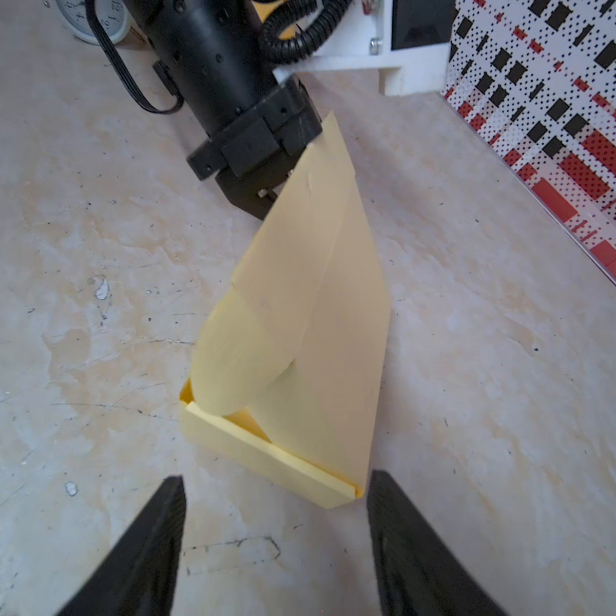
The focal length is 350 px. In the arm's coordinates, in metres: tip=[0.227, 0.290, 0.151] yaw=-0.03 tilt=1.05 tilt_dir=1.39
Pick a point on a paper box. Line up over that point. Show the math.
Paper box: pixel (281, 390)
Where the gripper would land: (209, 517)
Gap right in the image ≈ 0.013 m
Gap up in the image ≈ 0.037 m
Image right, in the arm's axes = (cos(yaw), sin(yaw)) = (cos(-0.03), sin(-0.03)) = (1.000, -0.030)
Image up, in the arm's axes = (-sin(yaw), cos(yaw)) = (0.030, 1.000)
Move = gap right * image right + gap up * image up = 0.013 * (1.000, -0.030) + 0.037 * (0.030, 1.000) = (0.014, 0.037) m
Target = tip + move = (0.227, 0.290) + (0.014, 0.037) = (0.241, 0.327) m
Length of the move = sqrt(0.014^2 + 0.037^2) = 0.040 m
Lined up already (within 0.02 m)? 0.040 >= 0.02, so no
